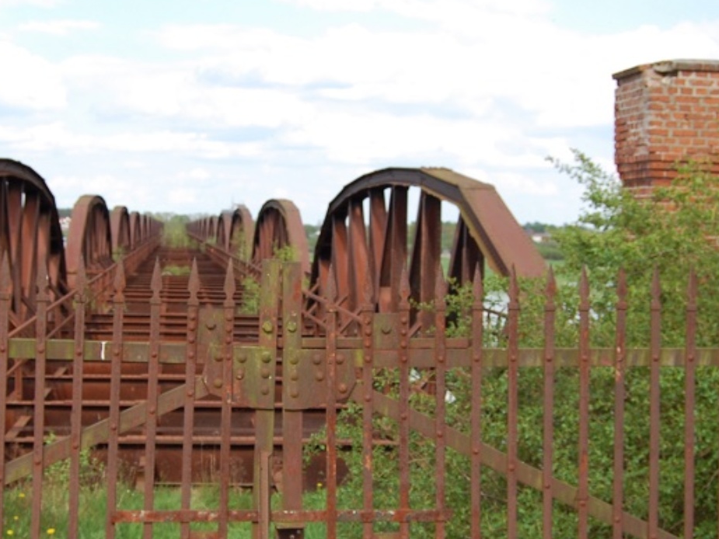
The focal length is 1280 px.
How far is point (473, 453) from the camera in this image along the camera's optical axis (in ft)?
14.9

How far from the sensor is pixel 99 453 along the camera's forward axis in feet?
31.3

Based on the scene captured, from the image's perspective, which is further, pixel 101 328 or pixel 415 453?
pixel 101 328

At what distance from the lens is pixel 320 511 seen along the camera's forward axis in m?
4.48

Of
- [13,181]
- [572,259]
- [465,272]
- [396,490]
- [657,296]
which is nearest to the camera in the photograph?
[657,296]

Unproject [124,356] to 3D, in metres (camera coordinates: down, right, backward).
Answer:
(0.30, -0.80, -4.34)

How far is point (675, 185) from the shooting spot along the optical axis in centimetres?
866

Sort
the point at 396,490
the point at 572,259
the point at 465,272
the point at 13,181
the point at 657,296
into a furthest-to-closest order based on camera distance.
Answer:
the point at 13,181 > the point at 465,272 > the point at 572,259 > the point at 396,490 > the point at 657,296

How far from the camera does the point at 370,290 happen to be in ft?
14.2

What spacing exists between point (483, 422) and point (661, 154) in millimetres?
5060

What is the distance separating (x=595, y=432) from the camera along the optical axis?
6205mm

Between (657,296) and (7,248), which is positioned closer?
(657,296)

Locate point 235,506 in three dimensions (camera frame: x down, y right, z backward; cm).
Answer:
(168, -87, -902)

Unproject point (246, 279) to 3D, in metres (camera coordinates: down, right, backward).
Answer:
(0.12, -1.27, -14.31)

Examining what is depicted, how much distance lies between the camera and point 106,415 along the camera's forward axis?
10345 mm

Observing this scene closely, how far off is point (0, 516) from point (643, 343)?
3.70m

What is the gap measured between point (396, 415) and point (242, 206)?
2492 cm

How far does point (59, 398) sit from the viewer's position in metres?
10.7

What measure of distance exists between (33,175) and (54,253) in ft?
11.4

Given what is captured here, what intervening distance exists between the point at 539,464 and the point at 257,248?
58.4 feet

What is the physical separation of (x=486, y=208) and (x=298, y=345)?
5.12 m

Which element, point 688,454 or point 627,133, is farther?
point 627,133

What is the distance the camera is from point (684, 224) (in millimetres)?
7891
